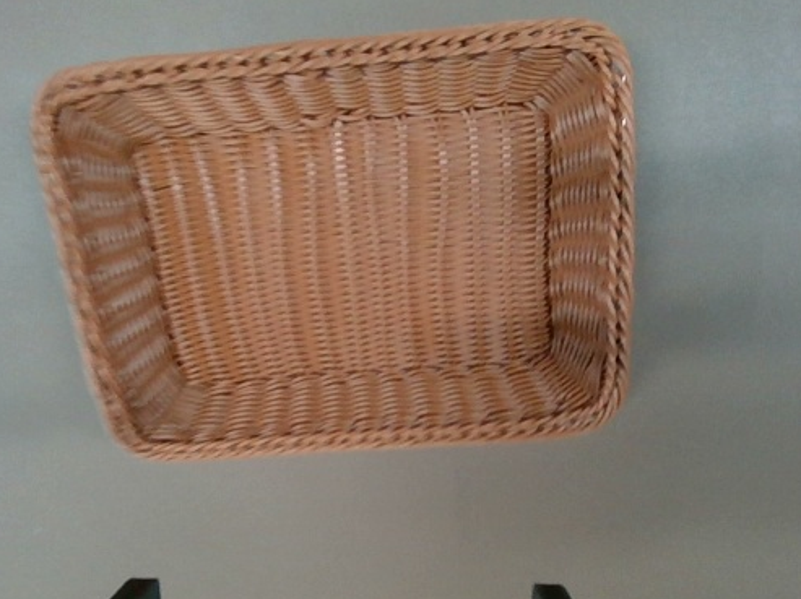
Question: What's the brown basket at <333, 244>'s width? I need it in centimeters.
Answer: 24.1 centimeters.

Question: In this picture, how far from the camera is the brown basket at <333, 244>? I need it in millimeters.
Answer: 433 millimeters.

